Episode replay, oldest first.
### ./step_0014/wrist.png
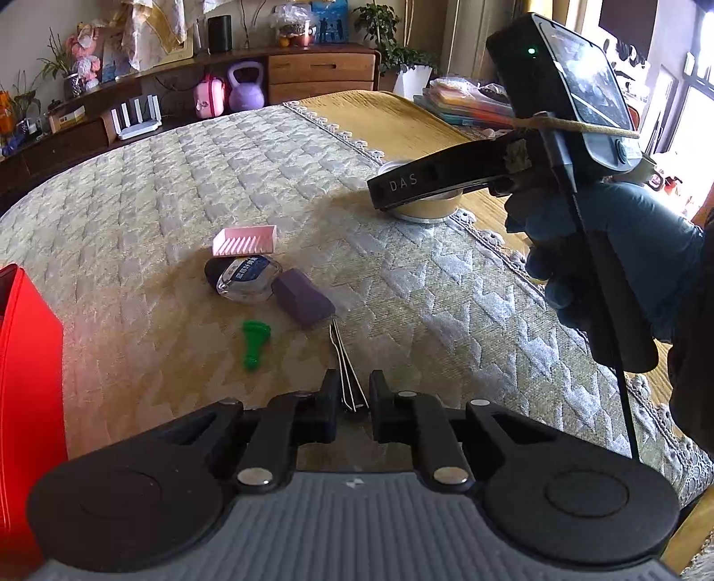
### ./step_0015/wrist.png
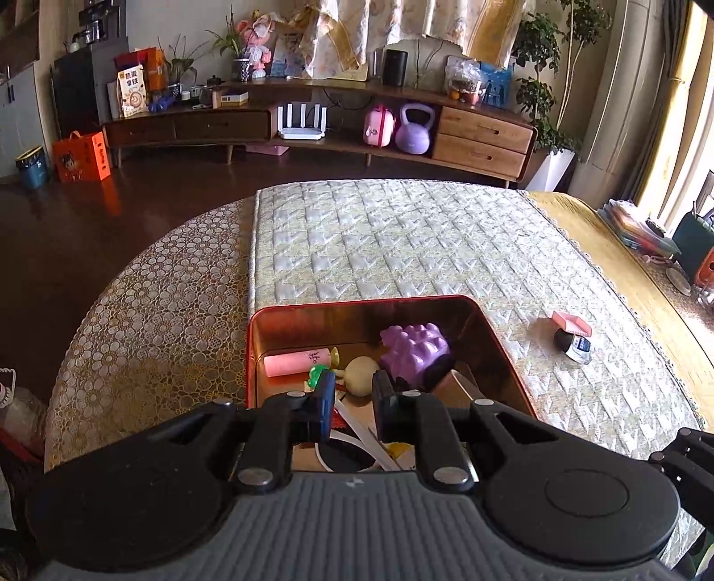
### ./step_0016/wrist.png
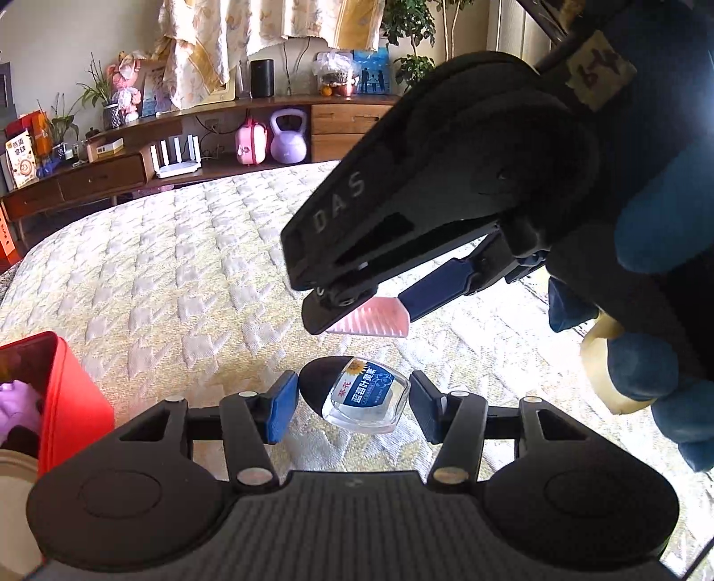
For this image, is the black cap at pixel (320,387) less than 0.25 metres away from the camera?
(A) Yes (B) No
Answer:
(A) Yes
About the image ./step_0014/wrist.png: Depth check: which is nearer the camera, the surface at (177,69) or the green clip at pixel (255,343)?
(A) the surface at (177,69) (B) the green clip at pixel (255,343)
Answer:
(B) the green clip at pixel (255,343)
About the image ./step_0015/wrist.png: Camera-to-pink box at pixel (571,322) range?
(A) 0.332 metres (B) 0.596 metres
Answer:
(A) 0.332 metres
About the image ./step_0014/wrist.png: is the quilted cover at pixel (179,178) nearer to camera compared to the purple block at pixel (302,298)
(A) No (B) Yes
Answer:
(A) No
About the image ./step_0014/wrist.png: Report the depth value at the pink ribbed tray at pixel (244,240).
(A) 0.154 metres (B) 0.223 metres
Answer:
(B) 0.223 metres
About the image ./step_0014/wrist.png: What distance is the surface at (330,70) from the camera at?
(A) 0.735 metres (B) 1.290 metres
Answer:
(B) 1.290 metres
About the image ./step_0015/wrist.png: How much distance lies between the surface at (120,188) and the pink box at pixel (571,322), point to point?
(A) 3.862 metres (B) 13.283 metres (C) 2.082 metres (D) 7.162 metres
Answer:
(C) 2.082 metres
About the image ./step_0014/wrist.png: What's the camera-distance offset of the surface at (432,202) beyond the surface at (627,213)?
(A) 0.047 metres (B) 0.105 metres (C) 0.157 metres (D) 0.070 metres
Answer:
(C) 0.157 metres
